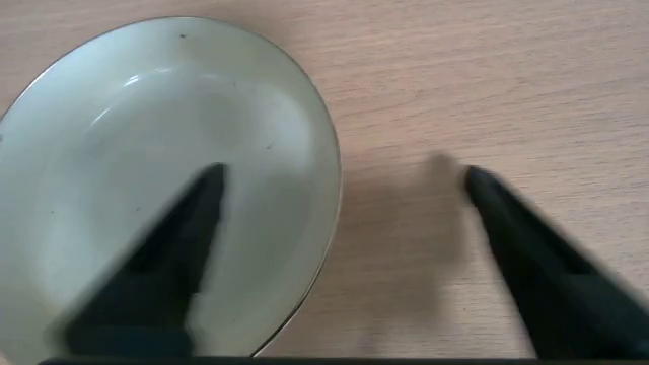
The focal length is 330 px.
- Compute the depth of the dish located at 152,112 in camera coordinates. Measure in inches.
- around 6.8 inches
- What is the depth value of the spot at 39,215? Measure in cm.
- around 16.1 centimeters
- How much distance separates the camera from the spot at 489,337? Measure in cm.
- around 12.0 centimeters
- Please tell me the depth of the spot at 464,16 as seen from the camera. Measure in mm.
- around 171 millimeters
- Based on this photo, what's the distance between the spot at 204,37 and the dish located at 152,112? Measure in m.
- around 0.047 meters
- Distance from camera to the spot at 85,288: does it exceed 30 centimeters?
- no
